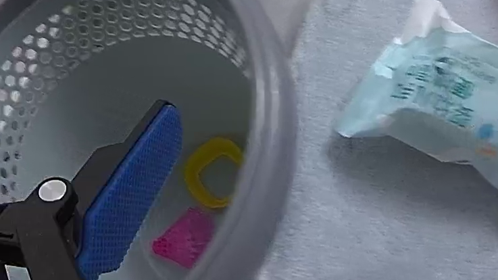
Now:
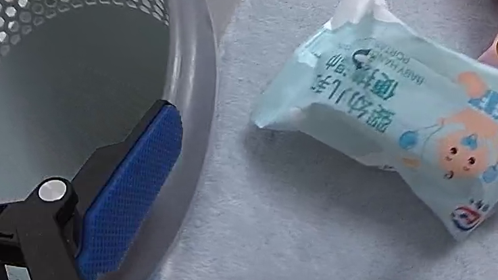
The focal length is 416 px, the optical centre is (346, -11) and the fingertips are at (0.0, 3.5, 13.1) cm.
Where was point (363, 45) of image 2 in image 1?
[439, 54]
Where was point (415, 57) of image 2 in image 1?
[486, 61]
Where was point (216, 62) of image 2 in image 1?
[291, 82]
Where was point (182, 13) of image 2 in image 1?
[258, 37]
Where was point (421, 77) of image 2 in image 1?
[492, 77]
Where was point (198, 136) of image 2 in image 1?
[284, 151]
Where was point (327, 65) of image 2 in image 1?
[407, 74]
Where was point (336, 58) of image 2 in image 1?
[415, 68]
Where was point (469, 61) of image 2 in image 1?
out of view
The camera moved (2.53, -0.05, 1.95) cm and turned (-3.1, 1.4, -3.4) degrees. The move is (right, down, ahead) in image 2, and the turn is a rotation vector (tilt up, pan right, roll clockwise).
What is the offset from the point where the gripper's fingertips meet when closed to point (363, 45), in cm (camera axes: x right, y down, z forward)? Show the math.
Same point in image 1: (439, 54)
Lens distortion: small
Corrected for the turn = (439, 54) rotated by (3.1, -1.4, 3.4) degrees = (424, 36)
Shift in x = 424 - 363 = 61 px
Pixels from centre = 424 - 346 = 78 px
Depth = (focal length * move right - pixels from centre * move ahead) / shift = (416 * 2.53 - 78 * 1.95) / 61 = (1052.48 - 152.1) / 61 = 900.38 / 61 = 14.8 cm
Right of the camera = (x - centre x) * depth / focal length = (363 - 346) * 14.8 / 416 = 0.6 cm
Down from the camera = (y - centre y) * depth / focal length = (45 - (-11)) * 14.8 / 416 = 2.0 cm
Offset = (right, down, depth) - fingertips = (0.6, 2.0, 14.8) - (0.0, 3.5, 13.1) = (0.6, -1.5, 1.7) cm
Between the fingers? no
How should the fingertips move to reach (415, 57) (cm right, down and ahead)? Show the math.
Same point in image 1: (486, 61)
Lens distortion: too large to triangulate
Depth by eye ≈ 13.6 cm
Right of the camera = (x - centre x) * depth / focal length = (415 - 346) * 13.6 / 416 = 2.3 cm
Down from the camera = (y - centre y) * depth / focal length = (57 - (-11)) * 13.6 / 416 = 2.2 cm
Offset = (right, down, depth) - fingertips = (2.3, 2.2, 13.6) - (0.0, 3.5, 13.1) = (2.3, -1.3, 0.5) cm
Between the fingers? maybe
